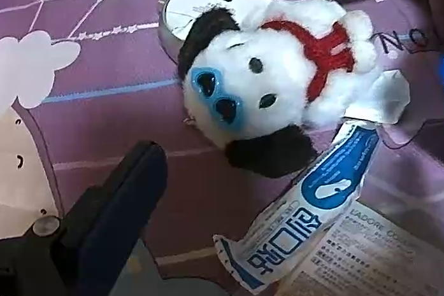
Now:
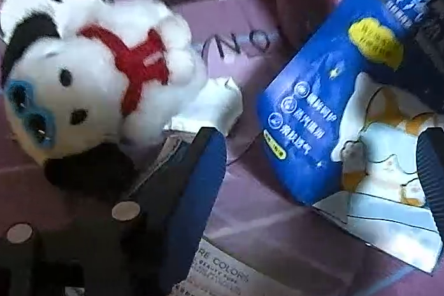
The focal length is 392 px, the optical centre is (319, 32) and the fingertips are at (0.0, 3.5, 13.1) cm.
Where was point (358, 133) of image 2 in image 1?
out of view
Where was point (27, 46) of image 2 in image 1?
[209, 38]
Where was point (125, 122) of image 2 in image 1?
[309, 107]
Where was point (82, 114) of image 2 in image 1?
[271, 99]
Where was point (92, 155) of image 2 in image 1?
[276, 136]
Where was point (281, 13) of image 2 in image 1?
[434, 12]
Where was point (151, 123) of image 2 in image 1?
[332, 108]
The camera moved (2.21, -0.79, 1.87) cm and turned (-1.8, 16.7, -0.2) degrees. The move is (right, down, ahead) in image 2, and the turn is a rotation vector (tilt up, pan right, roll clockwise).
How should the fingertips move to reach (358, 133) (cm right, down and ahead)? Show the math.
Match in image 1: out of view, so can't triangulate
Depth: about 14.0 cm
Right of the camera = (x - centre x) * depth / focal length = (358 - 319) * 14.0 / 392 = 1.4 cm
Down from the camera = (y - centre y) * depth / focal length = (133 - 32) * 14.0 / 392 = 3.6 cm
From the fingertips = (right, down, depth) - fingertips = (1.4, 3.6, 14.0) - (0.0, 3.5, 13.1) = (1.4, 0.1, 0.9) cm
If I closed now, would that point be between the fingertips? maybe
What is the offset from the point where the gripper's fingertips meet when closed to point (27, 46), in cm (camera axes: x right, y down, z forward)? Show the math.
Match in image 1: (209, 38)
Lens distortion: too large to triangulate
Depth: about 11.5 cm
Right of the camera: about -10.8 cm
Down from the camera: about 0.5 cm
From the fingertips = (right, down, depth) - fingertips = (-10.8, 0.5, 11.5) - (0.0, 3.5, 13.1) = (-10.8, -3.0, -1.6) cm
If I closed now, would that point be between the fingertips? no
